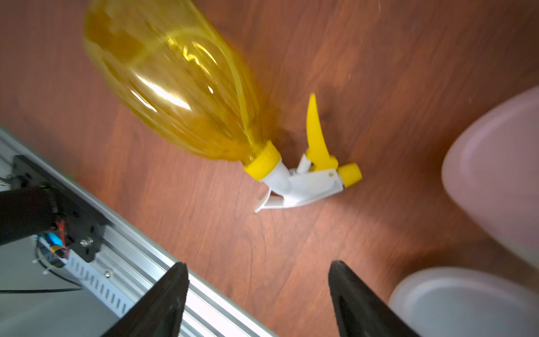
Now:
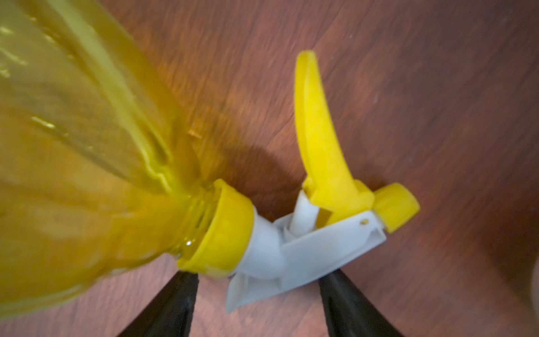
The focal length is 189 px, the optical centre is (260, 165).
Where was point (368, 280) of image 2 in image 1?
[360, 194]
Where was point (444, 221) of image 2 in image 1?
[405, 152]
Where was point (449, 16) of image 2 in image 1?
[388, 41]
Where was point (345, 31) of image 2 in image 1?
[333, 56]
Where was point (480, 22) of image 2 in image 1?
[405, 41]
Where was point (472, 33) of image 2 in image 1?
[402, 47]
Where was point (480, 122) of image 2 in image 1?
[416, 92]
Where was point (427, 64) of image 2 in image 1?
[379, 65]
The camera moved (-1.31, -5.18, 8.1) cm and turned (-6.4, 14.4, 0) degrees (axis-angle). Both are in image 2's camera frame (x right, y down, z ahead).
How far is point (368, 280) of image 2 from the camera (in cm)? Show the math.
Same point in image 1: (360, 194)
Lens distortion: small, but non-square pixels can throw off triangulation
Depth ≈ 9.8 cm
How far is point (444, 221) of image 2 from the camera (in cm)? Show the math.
Same point in image 1: (405, 152)
Lens distortion: small
Corrected for the turn = (405, 152) rotated by (6.4, -14.4, 0) degrees = (342, 134)
Disparity in x = 342 − 444 = -102 px
Pixels from centre = 342 − 260 = 82 px
Depth = (focal length × move right − pixels from centre × move ahead) / disparity = (189 × (-1.31) − 82 × 8.1) / (-102) = (-247.59 − 664.2) / (-102) = -911.79 / (-102) = 8.9 cm
